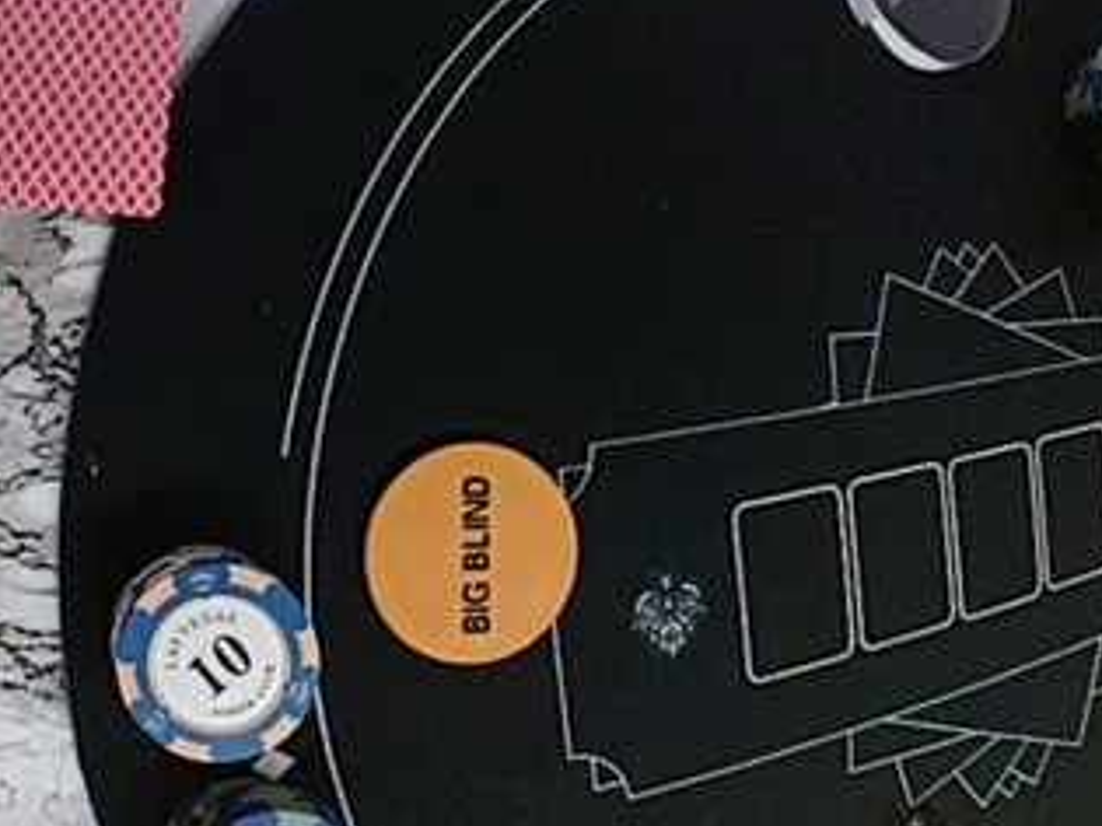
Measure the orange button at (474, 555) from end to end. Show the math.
Physical size: about 4.9 cm
Opposite edges: (474, 442), (474, 663)
Size in the image = 663 - 442 = 221 px
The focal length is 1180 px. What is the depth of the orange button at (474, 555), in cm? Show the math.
Depth = focal length * physical size / size in the image = 1180 * 4.9 / 221 = 26.2 cm
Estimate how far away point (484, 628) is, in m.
0.25
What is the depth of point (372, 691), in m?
0.24
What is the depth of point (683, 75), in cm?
29.1
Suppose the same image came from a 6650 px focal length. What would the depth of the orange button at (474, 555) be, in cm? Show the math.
Depth = focal length * physical size / size in the image = 6650 * 4.9 / 221 = 147.4 cm
